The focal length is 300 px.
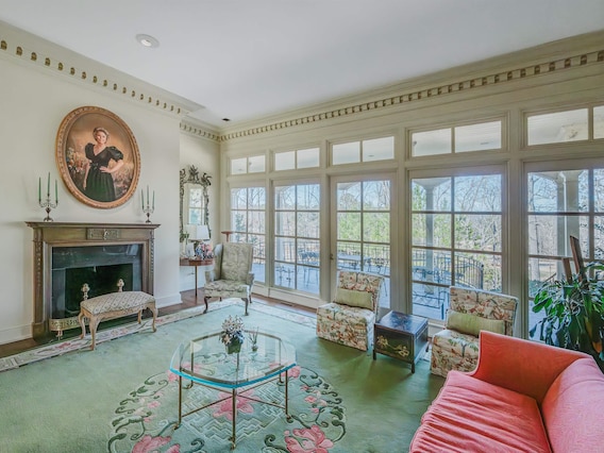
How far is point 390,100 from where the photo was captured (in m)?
4.01

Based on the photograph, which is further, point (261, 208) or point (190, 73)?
point (261, 208)

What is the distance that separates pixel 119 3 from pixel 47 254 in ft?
8.95

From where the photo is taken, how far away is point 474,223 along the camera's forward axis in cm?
353

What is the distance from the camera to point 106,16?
104 inches

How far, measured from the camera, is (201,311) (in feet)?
14.5

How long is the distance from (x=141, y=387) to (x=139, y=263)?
2221mm

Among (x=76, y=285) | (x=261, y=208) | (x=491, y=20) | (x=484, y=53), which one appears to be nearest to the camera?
(x=491, y=20)

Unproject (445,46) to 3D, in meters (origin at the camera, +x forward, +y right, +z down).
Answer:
(3.01, 1.43, -1.80)

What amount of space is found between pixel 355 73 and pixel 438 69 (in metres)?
0.95

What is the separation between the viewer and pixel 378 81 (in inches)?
150

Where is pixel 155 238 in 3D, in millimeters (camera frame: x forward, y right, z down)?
(4526, -2233, 185)

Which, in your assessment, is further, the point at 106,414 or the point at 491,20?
the point at 491,20

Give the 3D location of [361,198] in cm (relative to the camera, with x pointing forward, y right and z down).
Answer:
(437, 86, -41)

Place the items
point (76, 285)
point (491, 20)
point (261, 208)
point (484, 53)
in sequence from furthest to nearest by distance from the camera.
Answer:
point (261, 208) → point (76, 285) → point (484, 53) → point (491, 20)

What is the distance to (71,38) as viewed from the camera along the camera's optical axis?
2.99m

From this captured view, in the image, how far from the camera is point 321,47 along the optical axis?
3046mm

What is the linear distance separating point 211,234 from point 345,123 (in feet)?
11.0

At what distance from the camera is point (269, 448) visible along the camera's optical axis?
1.85 metres

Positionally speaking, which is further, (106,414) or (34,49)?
(34,49)

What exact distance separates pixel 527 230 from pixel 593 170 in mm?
770

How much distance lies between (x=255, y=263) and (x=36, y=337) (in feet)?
10.5

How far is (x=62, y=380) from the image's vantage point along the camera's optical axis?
2562 millimetres
